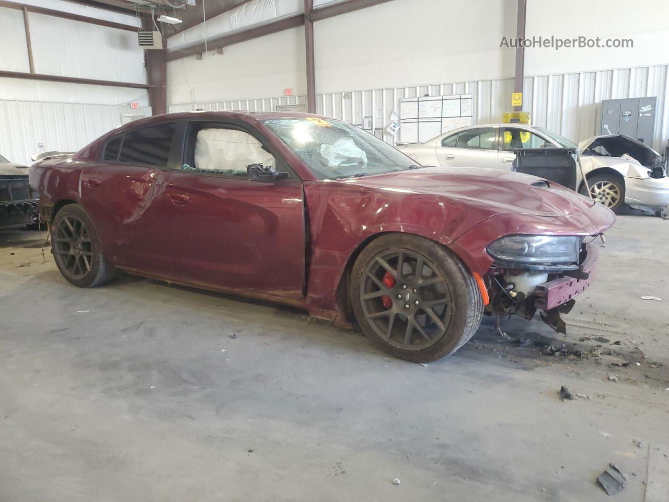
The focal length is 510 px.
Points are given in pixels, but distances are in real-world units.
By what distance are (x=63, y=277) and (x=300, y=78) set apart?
1029 centimetres

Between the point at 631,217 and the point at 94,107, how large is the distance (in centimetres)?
1394

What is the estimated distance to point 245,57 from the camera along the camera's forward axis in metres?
14.6

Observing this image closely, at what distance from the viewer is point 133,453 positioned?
2021mm

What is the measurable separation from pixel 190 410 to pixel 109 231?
214 cm

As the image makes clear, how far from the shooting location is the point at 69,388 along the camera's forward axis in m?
2.59

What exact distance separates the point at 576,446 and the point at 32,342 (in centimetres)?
310

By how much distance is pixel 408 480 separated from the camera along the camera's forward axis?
1.83m

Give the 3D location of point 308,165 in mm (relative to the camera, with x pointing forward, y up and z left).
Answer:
(3090, 517, 157)

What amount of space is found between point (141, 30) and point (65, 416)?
53.3ft

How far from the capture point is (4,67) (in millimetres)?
12781

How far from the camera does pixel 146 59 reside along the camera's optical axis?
16.4 meters

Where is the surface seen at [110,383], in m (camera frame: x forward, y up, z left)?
(2.64, -0.68, 1.16)

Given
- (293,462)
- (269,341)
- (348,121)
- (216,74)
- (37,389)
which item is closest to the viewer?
(293,462)

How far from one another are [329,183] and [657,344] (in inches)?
83.5

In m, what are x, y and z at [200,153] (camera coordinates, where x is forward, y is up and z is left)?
(3.55, 0.68, 0.93)

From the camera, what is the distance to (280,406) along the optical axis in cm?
237

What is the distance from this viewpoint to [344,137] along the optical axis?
3.57m

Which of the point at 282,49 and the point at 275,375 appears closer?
the point at 275,375

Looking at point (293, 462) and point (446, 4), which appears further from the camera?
point (446, 4)

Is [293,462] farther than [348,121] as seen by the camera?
No

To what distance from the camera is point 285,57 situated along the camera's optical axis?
13.7m

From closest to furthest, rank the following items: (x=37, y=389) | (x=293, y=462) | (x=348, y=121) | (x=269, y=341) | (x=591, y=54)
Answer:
(x=293, y=462)
(x=37, y=389)
(x=269, y=341)
(x=591, y=54)
(x=348, y=121)
